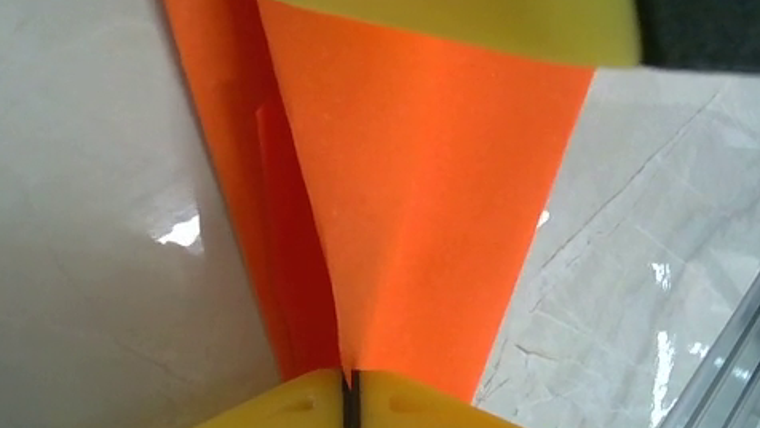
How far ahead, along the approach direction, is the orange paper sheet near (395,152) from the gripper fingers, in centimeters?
2.1
